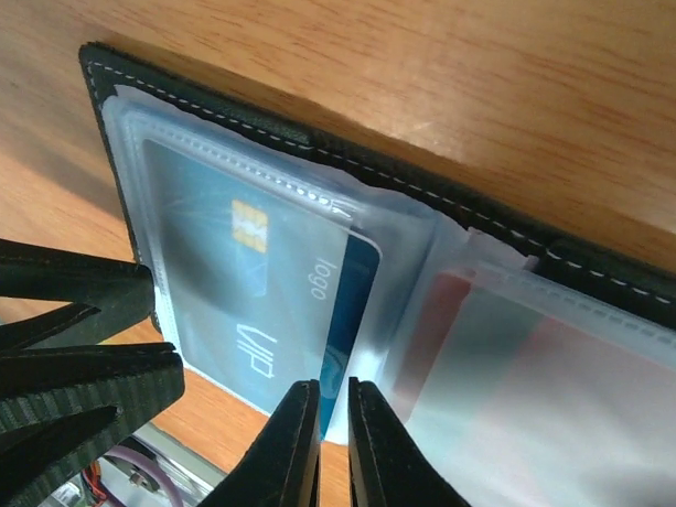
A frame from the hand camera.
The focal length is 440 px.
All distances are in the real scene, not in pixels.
Straight-line distance, the spot at (x=79, y=429) to the spot at (x=217, y=45): 8 cm.
The Euclidean distance from the spot at (x=602, y=341) to the spot at (x=459, y=162) measures 3 cm.
For the spot at (x=182, y=346) versus the spot at (x=217, y=45), closer to the camera is the spot at (x=217, y=45).
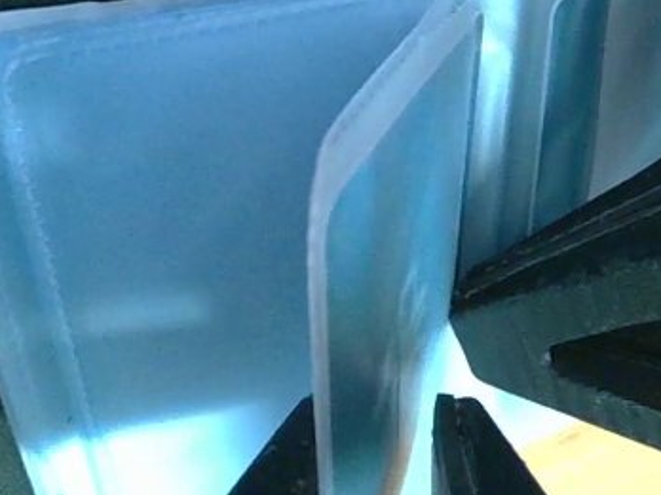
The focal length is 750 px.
Straight-line distance, the spot at (x=162, y=323) to the spot at (x=76, y=114): 3 cm.
The Euclidean distance from the spot at (x=67, y=133) to the spot at (x=225, y=478) measures 6 cm.
